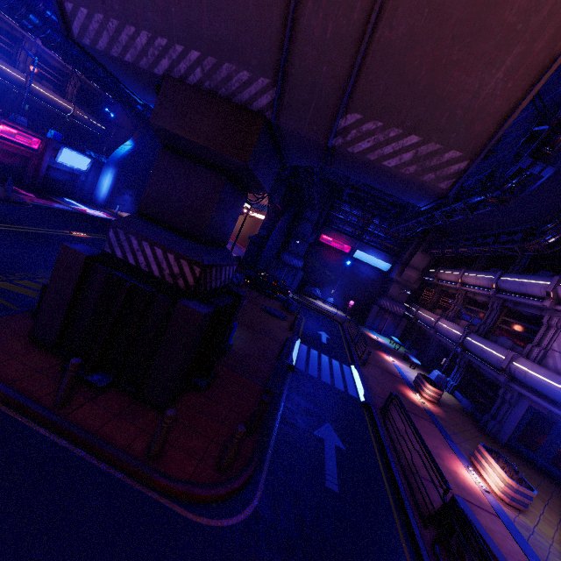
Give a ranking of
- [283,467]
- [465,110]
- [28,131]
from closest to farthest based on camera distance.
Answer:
1. [465,110]
2. [283,467]
3. [28,131]

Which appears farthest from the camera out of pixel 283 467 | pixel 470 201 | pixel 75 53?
pixel 75 53

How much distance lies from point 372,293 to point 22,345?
110ft

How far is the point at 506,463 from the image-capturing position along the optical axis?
1070 centimetres

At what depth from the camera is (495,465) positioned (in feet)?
34.1

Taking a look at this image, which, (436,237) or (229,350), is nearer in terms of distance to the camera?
(229,350)

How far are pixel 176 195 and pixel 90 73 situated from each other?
75.5 feet

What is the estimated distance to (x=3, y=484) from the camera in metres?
4.34

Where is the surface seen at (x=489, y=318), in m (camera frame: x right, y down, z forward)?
(14.82, 2.70, 19.89)

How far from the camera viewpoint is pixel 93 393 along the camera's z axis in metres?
6.50

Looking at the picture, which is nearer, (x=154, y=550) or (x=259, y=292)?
(x=154, y=550)

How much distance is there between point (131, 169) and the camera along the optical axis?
33.3 m

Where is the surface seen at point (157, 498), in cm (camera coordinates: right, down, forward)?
(-225, 398, 512)

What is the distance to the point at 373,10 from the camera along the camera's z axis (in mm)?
4555

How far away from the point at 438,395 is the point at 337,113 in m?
17.1

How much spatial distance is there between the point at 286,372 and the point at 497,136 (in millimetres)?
10628

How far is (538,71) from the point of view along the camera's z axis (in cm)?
436

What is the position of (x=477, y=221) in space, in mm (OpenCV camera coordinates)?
(15412, -4634, 21969)

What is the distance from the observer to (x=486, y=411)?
55.8ft

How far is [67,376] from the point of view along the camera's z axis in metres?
5.65

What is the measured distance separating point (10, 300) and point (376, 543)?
1206 centimetres

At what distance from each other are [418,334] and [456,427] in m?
16.4

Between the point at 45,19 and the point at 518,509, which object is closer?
the point at 518,509
